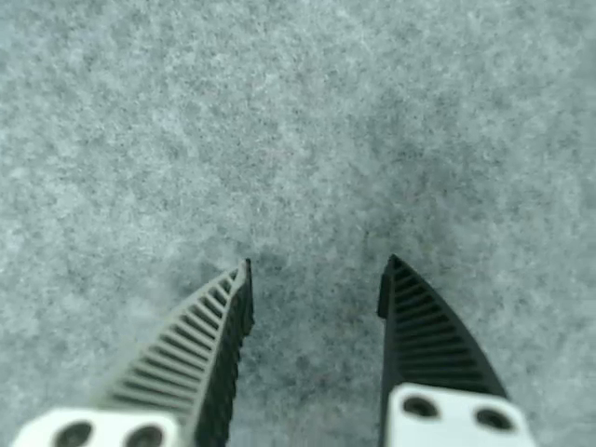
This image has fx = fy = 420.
camera-to-point (101, 44) distance: 4.2in
depth at point (489, 340): 5.3in
point (402, 121) z distance from camera: 4.9in
point (183, 54) depth from viewpoint: 4.3in
